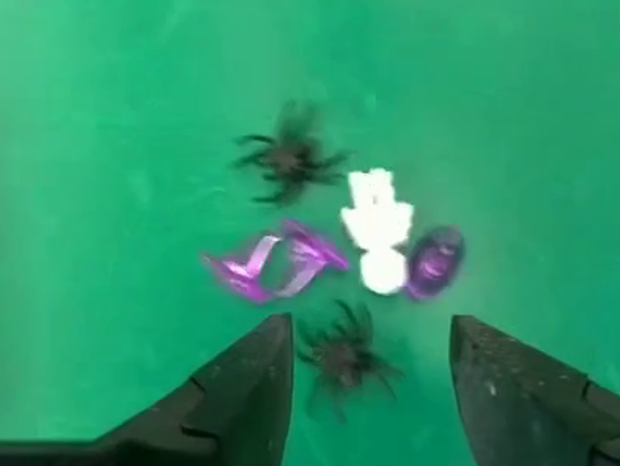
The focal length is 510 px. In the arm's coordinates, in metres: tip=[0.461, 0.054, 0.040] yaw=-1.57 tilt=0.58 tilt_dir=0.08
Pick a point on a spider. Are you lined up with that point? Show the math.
Spider: at (285, 156)
Spot straight below the gripper: (369, 345)
Gap right in the image ≈ -0.025 m
Gap up in the image ≈ 0.057 m
Image right, in the arm's axes = (cos(yaw), sin(yaw)) = (cos(-1.57), sin(-1.57)) = (0.001, -1.000)
Image up, in the arm's axes = (-sin(yaw), cos(yaw)) = (1.000, 0.001)
Move = gap right × image right + gap up × image up = -0.025 × (0.001, -1.000) + 0.057 × (1.000, 0.001) = (0.057, 0.025) m
Goal = tip + move = (0.461, 0.054) + (0.057, 0.025) = (0.518, 0.079) m
Distance to move = √(0.057² + 0.025²) = 0.062 m
Lined up (within 0.02 m)? 0.062 ≥ 0.02, so no
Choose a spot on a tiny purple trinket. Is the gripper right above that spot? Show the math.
Tiny purple trinket: at (439, 251)
Spot straight below the gripper: (369, 345)
Gap right in the image ≈ 0.022 m
Gap up in the image ≈ 0.027 m
Image right, in the arm's axes = (cos(yaw), sin(yaw)) = (cos(-1.57), sin(-1.57)) = (0.001, -1.000)
Image up, in the arm's axes = (-sin(yaw), cos(yaw)) = (1.000, 0.001)
Move = gap right × image right + gap up × image up = 0.022 × (0.001, -1.000) + 0.027 × (1.000, 0.001) = (0.027, -0.022) m
Goal = tip + move = (0.461, 0.054) + (0.027, -0.022) = (0.488, 0.032) m
Distance to move = √(0.027² + (-0.022)²) = 0.035 m
Lined up (within 0.02 m)? 0.035 ≥ 0.02, so no
